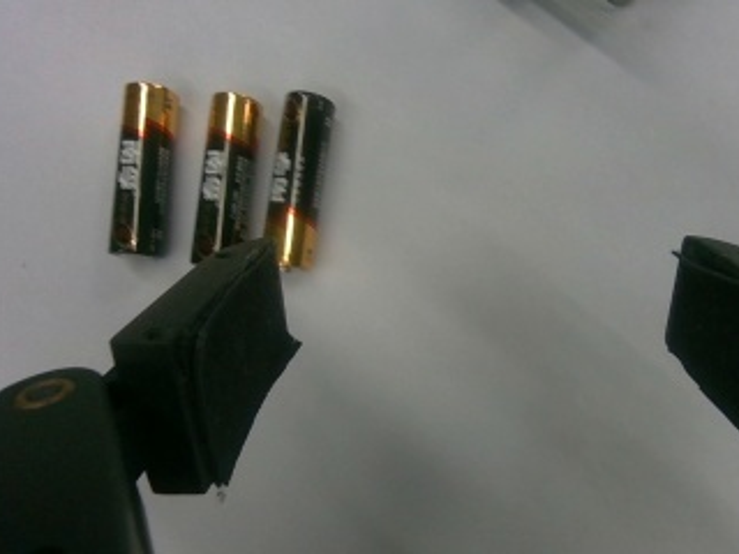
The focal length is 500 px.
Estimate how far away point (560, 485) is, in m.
0.140
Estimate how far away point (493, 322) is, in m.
0.145
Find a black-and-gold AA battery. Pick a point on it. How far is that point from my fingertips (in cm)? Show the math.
Where the fingertips would meet: at (480, 306), depth: about 11.2 cm
Black-and-gold AA battery: at (234, 109), depth: about 13.9 cm
Forward = object depth - fingertip depth = 13.9 - 11.2 = 2.7 cm
Right of the fingertips: about -6.6 cm
Down from the fingertips: about -5.3 cm
Distance = sqrt(forward^2 + right^2 + down^2) = sqrt(2.7^2 + (-6.6)^2 + (-5.3)^2) = 8.9 cm
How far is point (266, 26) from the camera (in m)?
0.153
